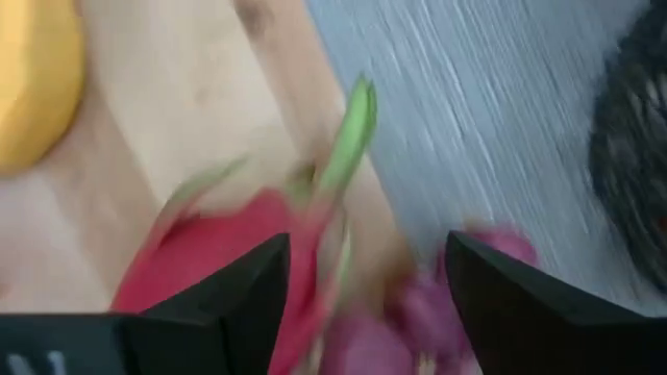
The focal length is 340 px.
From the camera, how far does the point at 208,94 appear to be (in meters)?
0.213

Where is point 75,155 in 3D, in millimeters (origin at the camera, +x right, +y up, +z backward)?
(-157, 20, -203)

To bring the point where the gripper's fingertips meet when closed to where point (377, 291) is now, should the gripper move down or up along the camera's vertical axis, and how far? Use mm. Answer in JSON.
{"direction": "down", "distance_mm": 48}

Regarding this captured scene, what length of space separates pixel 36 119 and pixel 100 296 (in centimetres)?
10.7

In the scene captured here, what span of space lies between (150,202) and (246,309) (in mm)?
169

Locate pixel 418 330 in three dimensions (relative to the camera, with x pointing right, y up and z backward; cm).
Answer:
(4.4, -7.4, -17.6)

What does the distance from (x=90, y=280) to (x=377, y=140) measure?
0.197 meters

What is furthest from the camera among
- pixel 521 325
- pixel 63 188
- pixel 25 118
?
pixel 63 188

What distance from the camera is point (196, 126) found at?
211 mm

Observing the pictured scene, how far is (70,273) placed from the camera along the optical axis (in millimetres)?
200

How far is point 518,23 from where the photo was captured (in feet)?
0.769

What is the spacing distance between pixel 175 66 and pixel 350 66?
0.112 metres

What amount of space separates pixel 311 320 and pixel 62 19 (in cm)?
19.1

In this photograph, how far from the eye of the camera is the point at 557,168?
232 millimetres

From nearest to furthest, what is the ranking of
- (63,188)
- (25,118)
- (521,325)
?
1. (521,325)
2. (25,118)
3. (63,188)

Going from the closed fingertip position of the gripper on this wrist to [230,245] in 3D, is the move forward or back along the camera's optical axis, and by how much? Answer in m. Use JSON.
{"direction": "forward", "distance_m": 0.052}

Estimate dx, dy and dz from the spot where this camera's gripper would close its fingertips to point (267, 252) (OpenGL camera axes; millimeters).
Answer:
(-28, 2, 22)

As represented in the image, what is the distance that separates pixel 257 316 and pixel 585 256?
248 mm

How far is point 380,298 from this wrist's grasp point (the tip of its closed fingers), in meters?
0.122

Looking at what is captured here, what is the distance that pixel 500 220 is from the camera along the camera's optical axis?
8.93 inches

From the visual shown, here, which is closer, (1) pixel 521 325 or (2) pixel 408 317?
(1) pixel 521 325

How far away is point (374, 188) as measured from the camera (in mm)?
220

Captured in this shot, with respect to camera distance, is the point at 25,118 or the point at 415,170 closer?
the point at 25,118

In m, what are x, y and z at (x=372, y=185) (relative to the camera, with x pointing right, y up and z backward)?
(0.025, 0.002, -0.220)

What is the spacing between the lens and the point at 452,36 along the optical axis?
0.229 meters

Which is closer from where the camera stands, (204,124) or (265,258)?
(265,258)

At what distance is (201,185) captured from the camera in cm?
21.0
